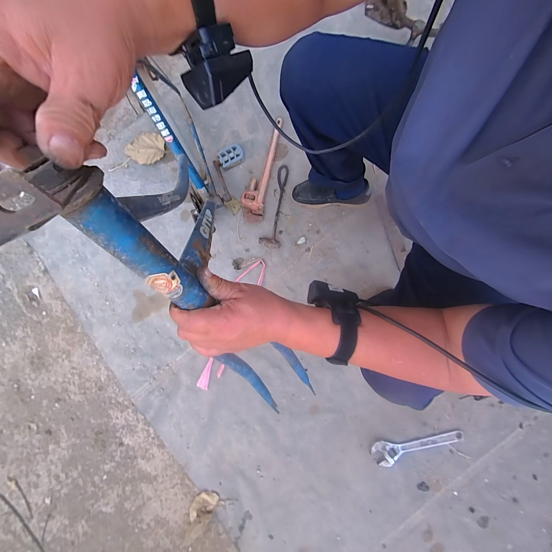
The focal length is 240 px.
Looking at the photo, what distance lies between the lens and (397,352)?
27.5cm

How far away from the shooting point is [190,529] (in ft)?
2.35

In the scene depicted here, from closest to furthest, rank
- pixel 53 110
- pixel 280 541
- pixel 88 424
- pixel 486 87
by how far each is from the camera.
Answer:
1. pixel 53 110
2. pixel 486 87
3. pixel 280 541
4. pixel 88 424

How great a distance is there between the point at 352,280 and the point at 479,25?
685mm

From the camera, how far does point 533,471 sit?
2.339 feet

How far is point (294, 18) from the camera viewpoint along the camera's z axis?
230 mm

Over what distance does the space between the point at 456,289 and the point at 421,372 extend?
0.438 feet

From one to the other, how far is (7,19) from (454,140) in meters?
0.29

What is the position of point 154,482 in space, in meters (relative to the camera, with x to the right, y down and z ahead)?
(-0.391, 0.663, 0.758)

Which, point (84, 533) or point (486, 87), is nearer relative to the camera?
point (486, 87)

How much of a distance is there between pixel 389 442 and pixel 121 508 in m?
0.87

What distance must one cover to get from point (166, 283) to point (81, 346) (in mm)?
870

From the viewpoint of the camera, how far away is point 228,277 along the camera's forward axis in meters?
0.81

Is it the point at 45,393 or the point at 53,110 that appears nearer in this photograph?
the point at 53,110

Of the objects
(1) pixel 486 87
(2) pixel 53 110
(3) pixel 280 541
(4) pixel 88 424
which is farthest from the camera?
(4) pixel 88 424

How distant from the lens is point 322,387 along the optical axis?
79.9cm

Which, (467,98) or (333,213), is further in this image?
(333,213)

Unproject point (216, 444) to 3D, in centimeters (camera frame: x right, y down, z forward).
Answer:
(-19.1, 54.6, 76.4)

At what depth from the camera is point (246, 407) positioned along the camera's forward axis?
2.528ft

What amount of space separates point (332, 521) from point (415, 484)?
281 millimetres

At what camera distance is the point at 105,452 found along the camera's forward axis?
2.526 ft

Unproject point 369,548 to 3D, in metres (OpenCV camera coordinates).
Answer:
(0.280, 0.813, 0.704)

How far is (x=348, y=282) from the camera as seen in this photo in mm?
802
